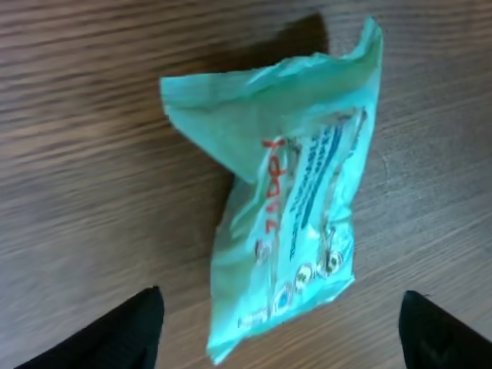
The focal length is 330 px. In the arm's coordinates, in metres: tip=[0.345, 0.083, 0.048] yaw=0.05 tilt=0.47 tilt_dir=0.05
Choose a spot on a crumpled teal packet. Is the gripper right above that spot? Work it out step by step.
Crumpled teal packet: pixel (284, 205)
Going straight down, the gripper lands at: (254, 265)
Offset right in the picture: about 0.009 m
Offset up in the picture: about 0.023 m
Picture right, in the arm's axes = (cos(yaw), sin(yaw)) = (cos(0.05), sin(0.05)) = (0.999, 0.050)
Picture up, in the arm's axes = (-sin(yaw), cos(yaw)) = (-0.050, 0.999)
Move = offset right * picture right + offset up * picture up = 0.009 * (0.999, 0.050) + 0.023 * (-0.050, 0.999) = (0.008, 0.023) m
New position = tip + move = (0.345, 0.083) + (0.008, 0.023) = (0.353, 0.106) m
Distance to move = sqrt(0.008^2 + 0.023^2) = 0.024 m
Lined up (within 0.02 m)? 0.024 >= 0.02, so no
